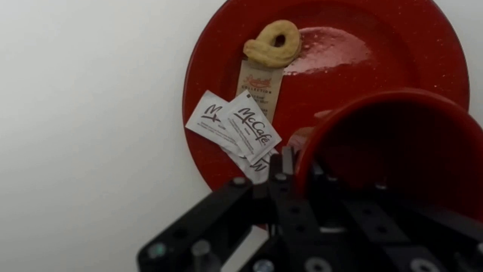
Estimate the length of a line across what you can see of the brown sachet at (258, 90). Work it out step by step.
Real size ≈ 4.2 cm
Opposite edges: (237, 85), (278, 95)
Apparent size = sqrt((278 - 237)^2 + (95 - 85)^2) = 42 px
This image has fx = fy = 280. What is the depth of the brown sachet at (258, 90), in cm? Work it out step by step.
Depth = focal length * real size / apparent size = 280 * 4.2 / 42 = 28.0 cm
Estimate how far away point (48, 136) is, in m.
0.303
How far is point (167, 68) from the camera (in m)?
0.283
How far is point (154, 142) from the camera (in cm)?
29.4
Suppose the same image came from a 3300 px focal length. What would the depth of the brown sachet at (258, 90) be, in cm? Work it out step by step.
Depth = focal length * real size / apparent size = 3300 * 4.2 / 42 = 330.0 cm
